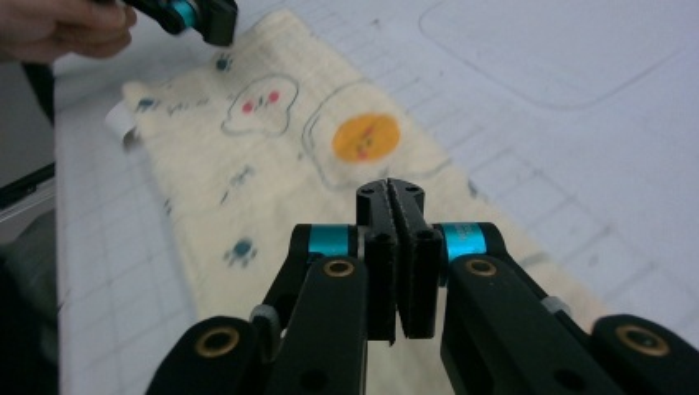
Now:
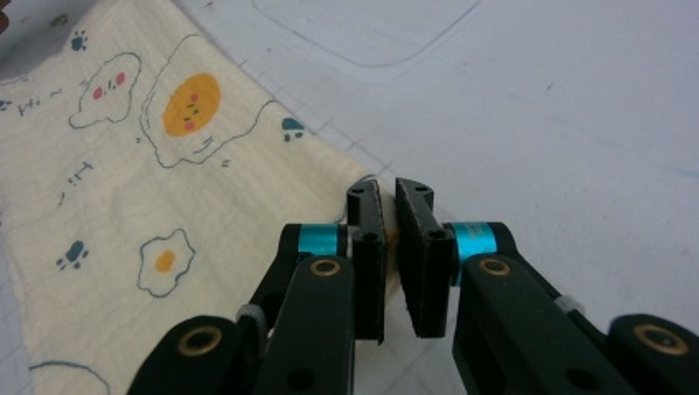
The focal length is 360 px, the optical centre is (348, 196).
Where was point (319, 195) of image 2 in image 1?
[506, 211]
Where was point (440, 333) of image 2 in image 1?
on the gripper
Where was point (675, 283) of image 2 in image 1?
out of view
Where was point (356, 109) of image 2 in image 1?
[537, 142]
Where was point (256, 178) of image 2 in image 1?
[440, 186]
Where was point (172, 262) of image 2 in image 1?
hidden
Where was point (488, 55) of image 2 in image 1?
[670, 115]
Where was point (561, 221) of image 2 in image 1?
out of view
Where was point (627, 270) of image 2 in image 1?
out of view
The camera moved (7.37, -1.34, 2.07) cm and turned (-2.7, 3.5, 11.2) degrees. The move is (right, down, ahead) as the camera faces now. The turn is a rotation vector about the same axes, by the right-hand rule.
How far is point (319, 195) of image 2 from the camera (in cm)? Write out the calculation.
Match in image 1: (506, 211)
Lens distortion: small
Without the rotation = (506, 211) rotated by (2.7, -3.5, -11.2) degrees = (479, 166)
Parallax in x = 479 - 319 = 160 px
Pixels from centre = 479 - 348 = 131 px
Depth = (focal length × move right - pixels from centre × move ahead) / parallax = (360 × 7.37 - 131 × 2.07) / 160 = (2653.2 - 271.17) / 160 = 2382.03 / 160 = 14.9 cm
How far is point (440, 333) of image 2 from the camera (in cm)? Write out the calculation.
Match in image 1: it moves with the camera, so can't triangulate
Depth by eye ≈ 8.2 cm
